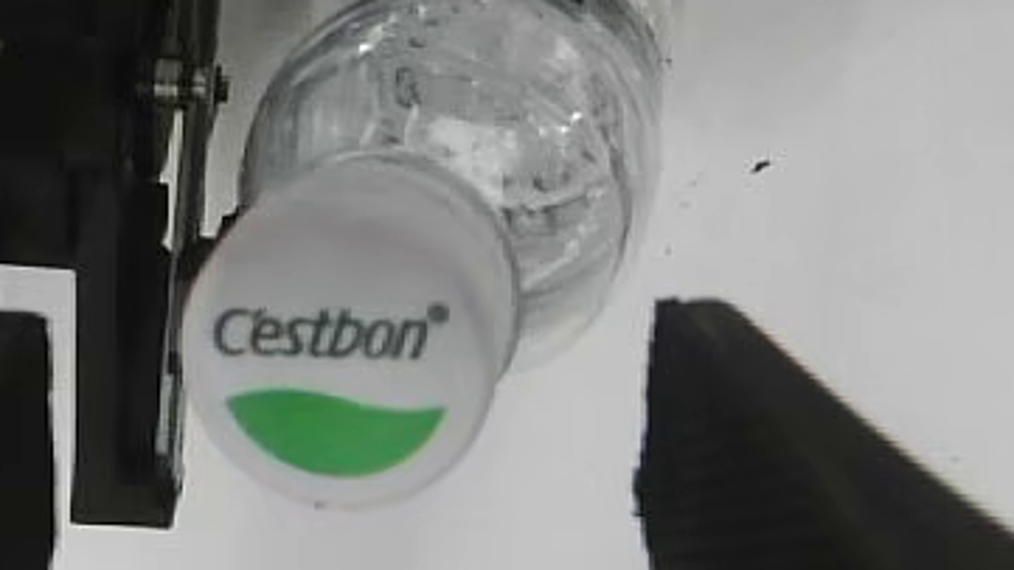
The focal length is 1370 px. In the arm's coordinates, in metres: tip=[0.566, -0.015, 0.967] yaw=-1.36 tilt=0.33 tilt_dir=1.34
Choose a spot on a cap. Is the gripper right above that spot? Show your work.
Cap: pixel (335, 358)
Going straight down, the gripper lands at: (365, 388)
Gap right in the image ≈ -0.003 m
Gap up in the image ≈ 0.003 m
Image right, in the arm's axes = (cos(yaw), sin(yaw)) = (cos(-1.36), sin(-1.36)) = (0.209, -0.978)
Image up, in the arm's axes = (-sin(yaw), cos(yaw)) = (0.978, 0.209)
Move = gap right · image right + gap up · image up = -0.003 · (0.209, -0.978) + 0.003 · (0.978, 0.209) = (0.002, 0.004) m
New position = tip + move = (0.566, -0.015) + (0.002, 0.004) = (0.568, -0.011) m
Distance to move = √(0.002² + 0.004²) = 0.004 m
Lined up (within 0.02 m)? 0.004 < 0.02, so yes
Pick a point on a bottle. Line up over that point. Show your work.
Bottle: pixel (501, 130)
Going straight down, the gripper lands at: (365, 388)
Gap right in the image ≈ 0.001 m
Gap up in the image ≈ 0.007 m
Image right, in the arm's axes = (cos(yaw), sin(yaw)) = (cos(-1.36), sin(-1.36)) = (0.209, -0.978)
Image up, in the arm's axes = (-sin(yaw), cos(yaw)) = (0.978, 0.209)
Move = gap right · image right + gap up · image up = 0.001 · (0.209, -0.978) + 0.007 · (0.978, 0.209) = (0.007, 0.000) m
New position = tip + move = (0.566, -0.015) + (0.007, 0.000) = (0.573, -0.015) m
Distance to move = √(0.007² + 0.000²) = 0.007 m
Lined up before the move (within 0.02 m)? 0.007 < 0.02, so yes
